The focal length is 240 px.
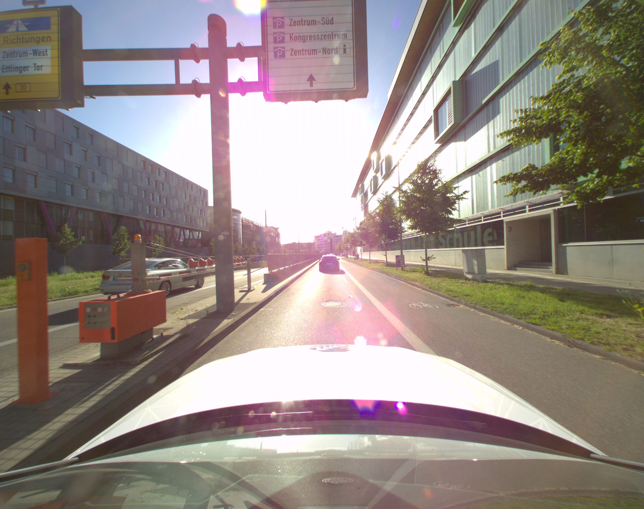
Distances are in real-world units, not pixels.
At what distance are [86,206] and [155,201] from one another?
1955cm

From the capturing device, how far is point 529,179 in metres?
5.38

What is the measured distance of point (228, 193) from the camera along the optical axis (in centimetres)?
634

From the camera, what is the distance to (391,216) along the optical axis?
76.8 ft

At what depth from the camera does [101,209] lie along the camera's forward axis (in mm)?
49905

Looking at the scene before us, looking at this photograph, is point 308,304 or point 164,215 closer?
point 308,304

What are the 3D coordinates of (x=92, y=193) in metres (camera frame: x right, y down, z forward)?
(-46.64, -11.60, 48.01)

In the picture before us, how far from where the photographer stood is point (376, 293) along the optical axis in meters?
9.07

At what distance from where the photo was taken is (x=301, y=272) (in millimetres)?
18179

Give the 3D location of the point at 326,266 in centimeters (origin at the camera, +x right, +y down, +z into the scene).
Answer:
(0, 112, 2026)

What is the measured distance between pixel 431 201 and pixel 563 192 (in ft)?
25.9

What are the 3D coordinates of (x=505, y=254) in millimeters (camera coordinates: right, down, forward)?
(10881, 87, 14636)

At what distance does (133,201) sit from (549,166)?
74463mm

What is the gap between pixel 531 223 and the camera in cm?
1433

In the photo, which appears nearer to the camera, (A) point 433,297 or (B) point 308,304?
(B) point 308,304

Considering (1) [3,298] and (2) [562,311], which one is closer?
(2) [562,311]

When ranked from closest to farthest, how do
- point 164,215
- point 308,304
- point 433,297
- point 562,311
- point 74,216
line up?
point 562,311, point 308,304, point 433,297, point 74,216, point 164,215

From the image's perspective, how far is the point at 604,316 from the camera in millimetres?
4882

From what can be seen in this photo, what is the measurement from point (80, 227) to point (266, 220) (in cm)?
3628

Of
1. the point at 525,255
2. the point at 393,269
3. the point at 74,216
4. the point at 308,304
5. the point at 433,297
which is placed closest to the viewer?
the point at 308,304

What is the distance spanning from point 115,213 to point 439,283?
223 ft

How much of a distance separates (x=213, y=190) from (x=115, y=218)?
66054 mm

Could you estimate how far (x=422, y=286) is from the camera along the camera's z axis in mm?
10398
